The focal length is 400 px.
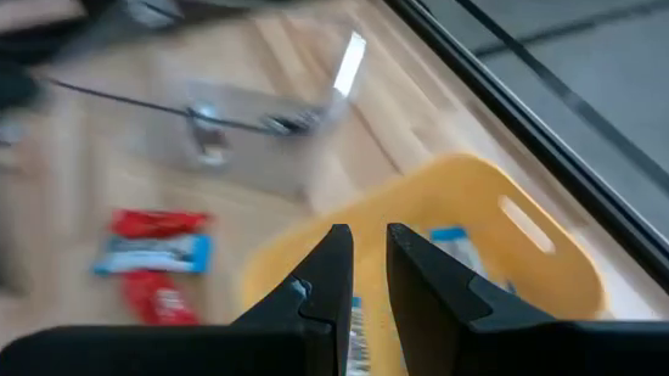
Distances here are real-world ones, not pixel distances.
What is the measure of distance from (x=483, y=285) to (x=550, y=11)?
244.8cm

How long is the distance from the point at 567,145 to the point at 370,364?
28.3 centimetres

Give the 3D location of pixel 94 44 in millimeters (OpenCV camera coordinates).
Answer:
(-308, -184, 505)

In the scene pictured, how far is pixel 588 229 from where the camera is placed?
0.35 m

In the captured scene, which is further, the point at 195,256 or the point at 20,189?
the point at 20,189

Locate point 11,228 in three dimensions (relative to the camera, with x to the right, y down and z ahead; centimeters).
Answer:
(-29.0, 3.6, 35.8)

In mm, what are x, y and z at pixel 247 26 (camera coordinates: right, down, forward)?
(-118, -220, 534)

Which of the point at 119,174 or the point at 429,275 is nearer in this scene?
the point at 429,275

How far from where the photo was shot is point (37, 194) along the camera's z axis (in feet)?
1.24

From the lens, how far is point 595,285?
0.791 feet

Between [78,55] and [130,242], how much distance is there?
309 millimetres

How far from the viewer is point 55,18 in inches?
20.43

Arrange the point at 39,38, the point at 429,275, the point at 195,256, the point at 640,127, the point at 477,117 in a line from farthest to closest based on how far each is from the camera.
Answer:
the point at 640,127
the point at 39,38
the point at 477,117
the point at 195,256
the point at 429,275

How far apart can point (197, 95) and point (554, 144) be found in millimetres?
385

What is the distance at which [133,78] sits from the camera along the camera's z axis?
18.67 inches

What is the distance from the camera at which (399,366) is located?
28.4 centimetres

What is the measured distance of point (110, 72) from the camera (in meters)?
0.48

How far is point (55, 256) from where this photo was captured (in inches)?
13.44

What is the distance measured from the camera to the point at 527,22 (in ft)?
6.52

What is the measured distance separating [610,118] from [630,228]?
61.88 inches

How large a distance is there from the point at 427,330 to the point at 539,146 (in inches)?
14.65

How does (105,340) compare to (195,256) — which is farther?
(195,256)

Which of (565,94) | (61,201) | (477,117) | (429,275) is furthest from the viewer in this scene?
(565,94)
